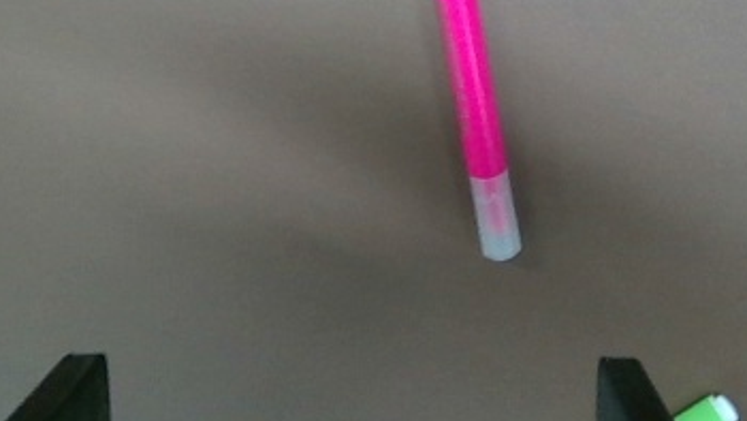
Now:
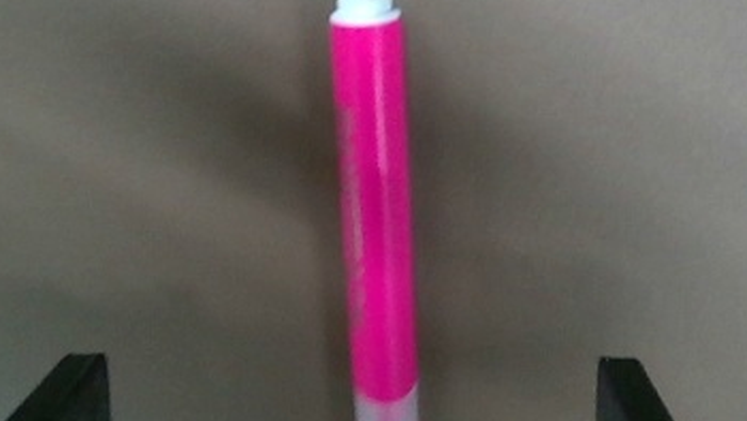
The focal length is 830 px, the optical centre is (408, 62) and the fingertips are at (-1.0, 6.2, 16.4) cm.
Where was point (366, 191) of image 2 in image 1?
[459, 46]
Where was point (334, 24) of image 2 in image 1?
out of view
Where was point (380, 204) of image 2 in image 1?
[469, 53]
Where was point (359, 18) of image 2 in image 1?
out of view
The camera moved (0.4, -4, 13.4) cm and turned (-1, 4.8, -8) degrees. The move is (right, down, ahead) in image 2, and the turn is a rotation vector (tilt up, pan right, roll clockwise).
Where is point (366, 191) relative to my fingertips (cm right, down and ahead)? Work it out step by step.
In image 1: (459, 46)
Lens distortion: small
Without the rotation = (459, 46) rotated by (1, -4.8, 8) degrees = (392, 34)
Shift in y = 34 - 191 = -157 px
Pixels from centre = 34 - 62 = -28 px
Depth = (focal length × move down - pixels from centre × move ahead) / shift = (830 × (-4) - (-28) × 13.4) / (-157) = (-3320 - (-375.2)) / (-157) = -2944.8 / (-157) = 18.8 cm
Right of the camera = (x - centre x) × depth / focal length = (366 - 408) × 18.8 / 830 = -1.0 cm
Down from the camera = (y - centre y) × depth / focal length = (191 - 62) × 18.8 / 830 = 2.9 cm
From the fingertips = (right, down, depth) - fingertips = (-1.0, 2.9, 18.8) - (-1.0, 6.2, 16.4) = (0.0, -3.3, 2.4) cm
Would the fingertips close on that exact spot? no
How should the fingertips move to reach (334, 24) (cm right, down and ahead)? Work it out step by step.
In image 1: out of view, so can't triangulate
Estimated depth ≈ 18.1 cm
Right of the camera = (x - centre x) × depth / focal length = (334 - 408) × 18.1 / 830 = -1.6 cm
Down from the camera = (y - centre y) × depth / focal length = (24 - 62) × 18.1 / 830 = -0.8 cm
From the fingertips = (right, down, depth) - fingertips = (-1.6, -0.8, 18.1) - (-1.0, 6.2, 16.4) = (-0.6, -7.0, 1.7) cm
Would the fingertips close on that exact spot? no
